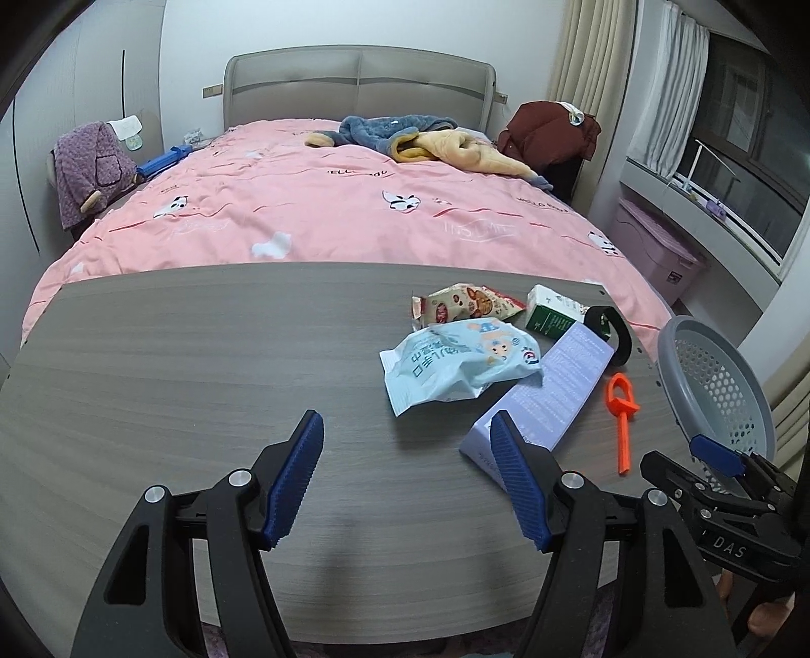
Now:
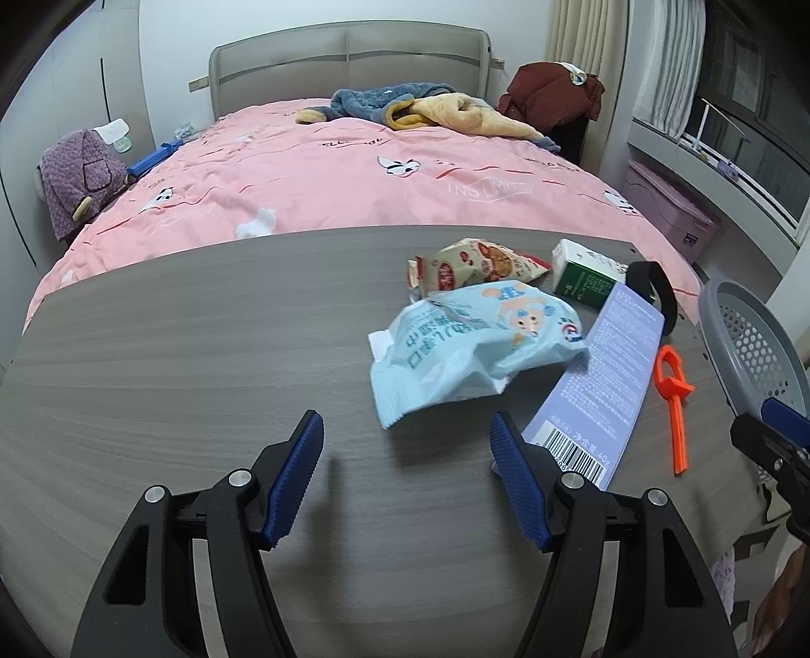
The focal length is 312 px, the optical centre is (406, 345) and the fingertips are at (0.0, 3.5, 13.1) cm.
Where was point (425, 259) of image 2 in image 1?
[427, 299]
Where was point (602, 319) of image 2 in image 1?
[555, 348]
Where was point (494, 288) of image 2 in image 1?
[476, 323]
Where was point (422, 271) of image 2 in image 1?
[424, 308]
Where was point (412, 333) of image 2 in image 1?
[416, 353]
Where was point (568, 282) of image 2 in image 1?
[537, 320]
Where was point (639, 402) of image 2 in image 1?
[576, 410]
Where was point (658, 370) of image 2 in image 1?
[609, 392]
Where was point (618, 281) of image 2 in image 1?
[577, 321]
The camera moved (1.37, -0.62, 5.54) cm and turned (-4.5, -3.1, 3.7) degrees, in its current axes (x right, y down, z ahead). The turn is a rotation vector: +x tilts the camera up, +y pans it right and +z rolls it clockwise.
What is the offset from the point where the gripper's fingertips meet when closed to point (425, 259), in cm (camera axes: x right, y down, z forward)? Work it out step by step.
Match in image 1: (427, 299)
Lens distortion: small
Without the rotation = (427, 299) rotated by (4.5, 3.1, -3.7) degrees = (441, 271)
Shift in x = 441 - 425 = 16 px
Pixels from centre = 441 - 406 = 35 px
Depth = (focal length × move right - pixels from centre × move ahead) / shift = (312 × 1.37 - 35 × 5.54) / 16 = (427.44 - 193.9) / 16 = 233.54 / 16 = 14.6 cm
Right of the camera = (x - centre x) × depth / focal length = (425 - 406) × 14.6 / 312 = 0.9 cm
Down from the camera = (y - centre y) × depth / focal length = (259 - 345) × 14.6 / 312 = -4.0 cm
Offset = (right, down, depth) - fingertips = (0.9, -4.0, 14.6) - (0.0, 3.5, 13.1) = (0.9, -7.5, 1.5) cm
Is that point where the fingertips would close? no
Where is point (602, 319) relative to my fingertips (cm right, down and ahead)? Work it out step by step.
Match in image 1: (555, 348)
Lens distortion: too large to triangulate
Estimated depth ≈ 15.0 cm
Right of the camera ≈ 11.0 cm
Down from the camera ≈ -1.5 cm
Offset = (right, down, depth) - fingertips = (11.0, -1.5, 15.0) - (0.0, 3.5, 13.1) = (11.0, -5.0, 1.9) cm
Is that point where the fingertips would close? no
